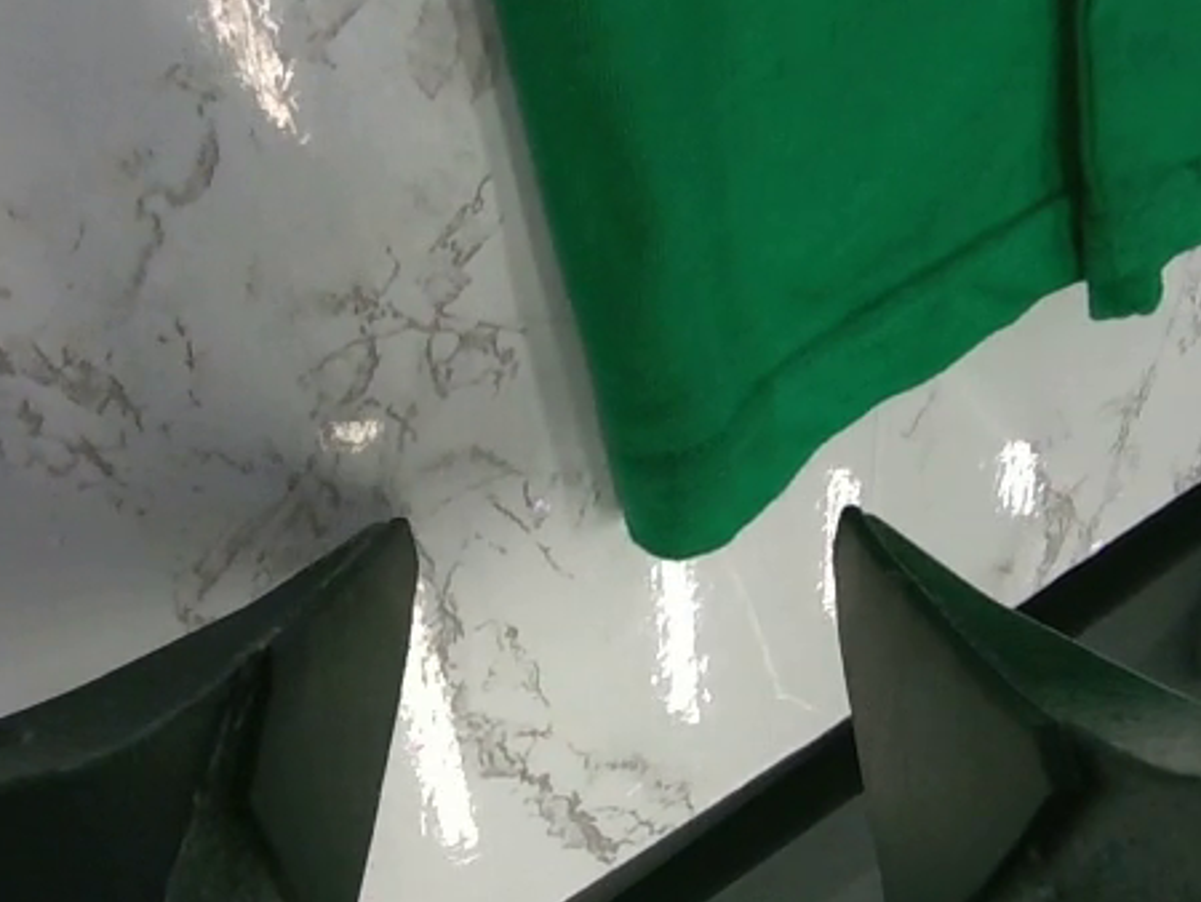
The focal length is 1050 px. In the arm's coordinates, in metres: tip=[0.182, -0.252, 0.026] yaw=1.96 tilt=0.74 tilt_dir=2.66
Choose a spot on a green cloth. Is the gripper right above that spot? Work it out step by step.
Green cloth: pixel (890, 57)
Going straight down, the gripper lands at: (542, 489)
Gap right in the image ≈ 0.061 m
Gap up in the image ≈ 0.061 m
Image right, in the arm's axes = (cos(yaw), sin(yaw)) = (cos(1.96), sin(1.96)) = (-0.379, 0.925)
Image up, in the arm's axes = (-sin(yaw), cos(yaw)) = (-0.925, -0.379)
Move = gap right × image right + gap up × image up = 0.061 × (-0.379, 0.925) + 0.061 × (-0.925, -0.379) = (-0.080, 0.033) m
New position = tip + move = (0.182, -0.252) + (-0.080, 0.033) = (0.102, -0.219) m
Distance to move = √((-0.080)² + 0.033²) = 0.087 m
Lined up (within 0.02 m)? 0.087 ≥ 0.02, so no
